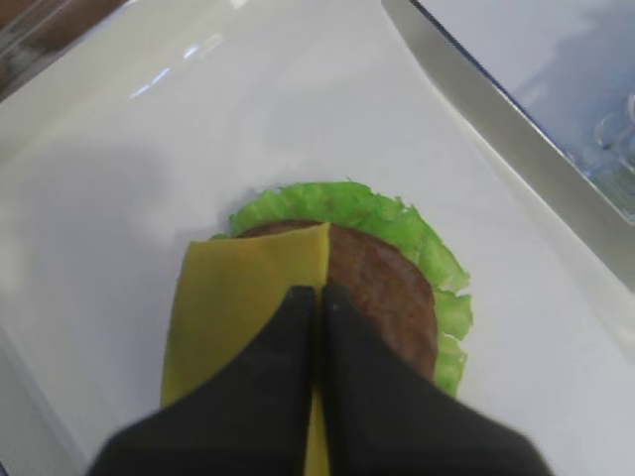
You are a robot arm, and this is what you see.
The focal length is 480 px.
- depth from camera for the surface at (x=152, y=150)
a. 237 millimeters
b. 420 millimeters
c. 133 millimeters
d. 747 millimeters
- a
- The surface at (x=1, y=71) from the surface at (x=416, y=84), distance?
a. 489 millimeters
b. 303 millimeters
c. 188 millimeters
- c
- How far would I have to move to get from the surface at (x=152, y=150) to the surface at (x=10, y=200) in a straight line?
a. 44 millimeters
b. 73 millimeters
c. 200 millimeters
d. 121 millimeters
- b
